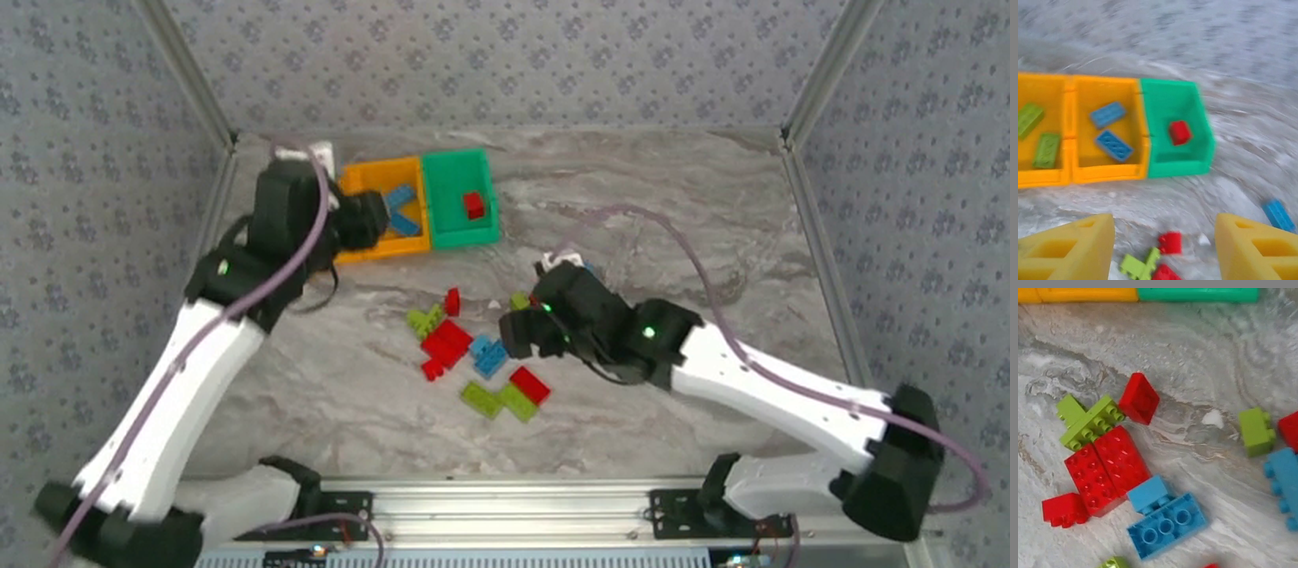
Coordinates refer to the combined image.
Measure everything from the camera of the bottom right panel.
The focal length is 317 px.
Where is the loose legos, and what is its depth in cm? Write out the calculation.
Location: (1166, 522)
Endpoints: (1156, 509), (1175, 542)
Apparent size = sqrt((1175 - 1156)^2 + (542 - 509)^2) = 38 px
Real size ≈ 3.2 cm
Depth = focal length * real size / apparent size = 317 * 3.2 / 38 = 26.7 cm
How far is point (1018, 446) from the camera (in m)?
0.34
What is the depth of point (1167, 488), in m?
0.27
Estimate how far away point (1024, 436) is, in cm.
34.6
